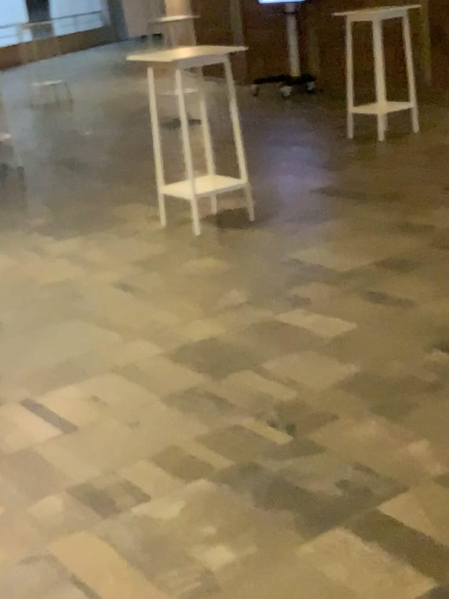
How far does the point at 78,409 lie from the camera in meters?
4.22

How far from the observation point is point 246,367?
4451 mm

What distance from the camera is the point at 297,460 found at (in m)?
3.55

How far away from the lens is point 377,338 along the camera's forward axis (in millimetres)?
4605

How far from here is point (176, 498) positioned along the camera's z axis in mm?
3400

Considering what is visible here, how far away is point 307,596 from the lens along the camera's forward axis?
277 centimetres

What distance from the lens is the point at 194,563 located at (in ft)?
9.86

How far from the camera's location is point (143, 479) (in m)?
3.56
